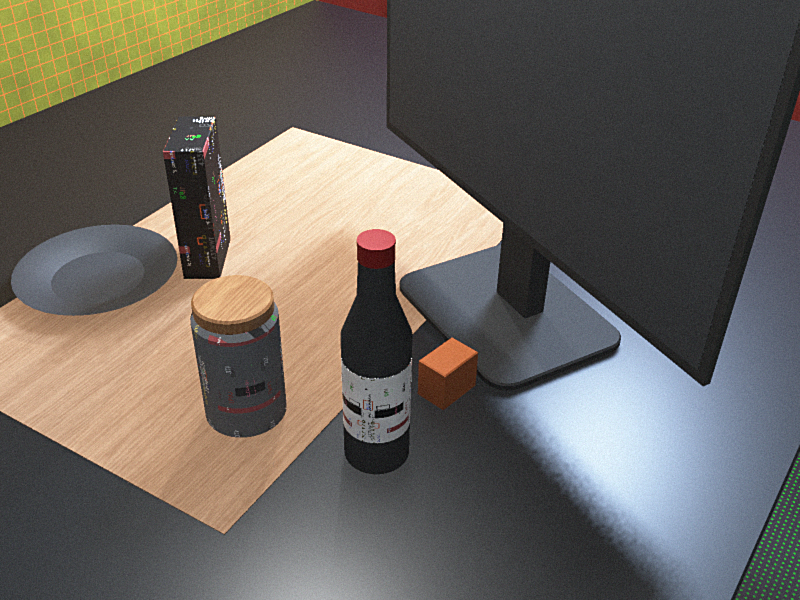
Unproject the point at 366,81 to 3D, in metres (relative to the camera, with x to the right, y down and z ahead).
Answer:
(-0.057, -0.374, 1.490)

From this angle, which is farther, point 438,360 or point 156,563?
point 438,360

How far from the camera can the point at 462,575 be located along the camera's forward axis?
697mm

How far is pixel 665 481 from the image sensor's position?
2.556ft

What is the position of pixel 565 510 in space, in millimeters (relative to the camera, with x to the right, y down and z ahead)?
(143, 182, 751)

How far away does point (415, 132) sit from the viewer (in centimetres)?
102.7

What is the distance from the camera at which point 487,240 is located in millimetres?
1091

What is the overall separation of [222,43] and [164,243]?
710 millimetres

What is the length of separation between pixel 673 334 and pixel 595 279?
100mm

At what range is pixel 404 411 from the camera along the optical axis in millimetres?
752

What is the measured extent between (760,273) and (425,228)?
0.410 metres

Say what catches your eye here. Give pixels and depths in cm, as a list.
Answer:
- block (447, 373): 82.3 cm
- bottle (376, 362): 70.2 cm

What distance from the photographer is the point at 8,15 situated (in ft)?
4.188

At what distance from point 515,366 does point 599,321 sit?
12.5 centimetres

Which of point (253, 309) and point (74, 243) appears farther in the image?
point (74, 243)

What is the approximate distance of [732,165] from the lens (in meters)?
0.620

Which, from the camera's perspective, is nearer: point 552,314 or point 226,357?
point 226,357

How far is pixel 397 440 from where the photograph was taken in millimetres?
765
